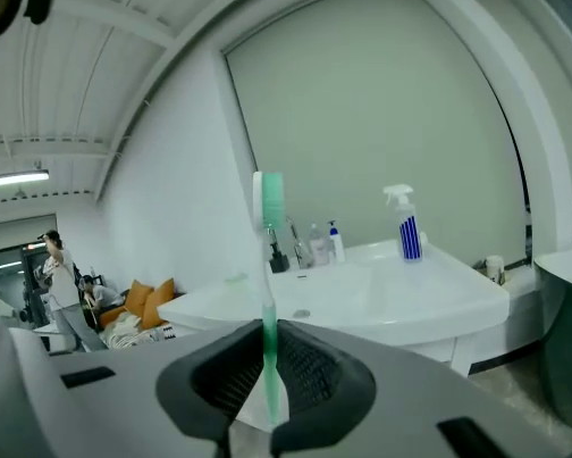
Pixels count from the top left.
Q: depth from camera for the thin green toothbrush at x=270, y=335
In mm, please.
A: 99 mm
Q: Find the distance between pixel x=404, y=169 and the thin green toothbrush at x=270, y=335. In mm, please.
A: 957 mm
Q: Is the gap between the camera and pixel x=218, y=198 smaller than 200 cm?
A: yes
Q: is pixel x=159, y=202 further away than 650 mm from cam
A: yes
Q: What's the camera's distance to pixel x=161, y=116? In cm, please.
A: 121.7 cm
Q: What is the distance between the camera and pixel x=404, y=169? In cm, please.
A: 75.1 cm
